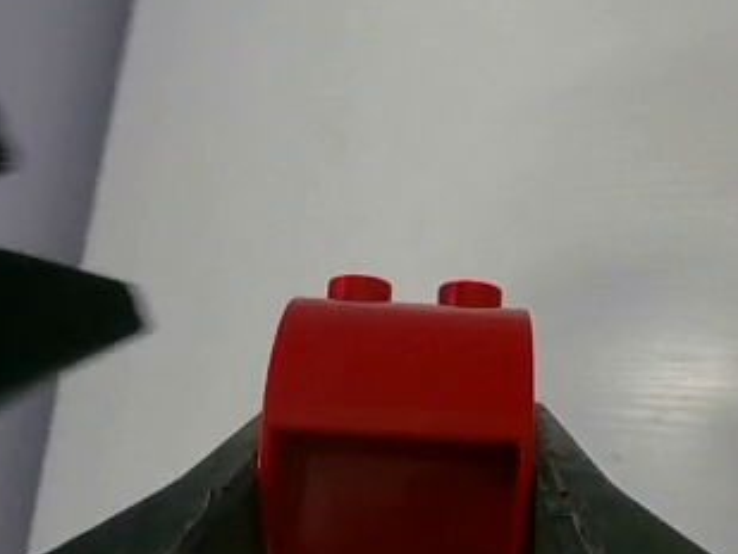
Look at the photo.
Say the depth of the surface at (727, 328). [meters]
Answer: 0.328 meters
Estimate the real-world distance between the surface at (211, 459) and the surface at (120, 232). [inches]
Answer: 24.0 inches
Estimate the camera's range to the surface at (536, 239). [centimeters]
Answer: 40.3 centimeters
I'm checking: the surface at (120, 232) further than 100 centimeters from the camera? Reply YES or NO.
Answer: NO
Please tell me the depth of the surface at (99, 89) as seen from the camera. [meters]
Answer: 0.819 meters
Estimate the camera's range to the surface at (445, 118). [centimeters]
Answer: 46.5 centimeters
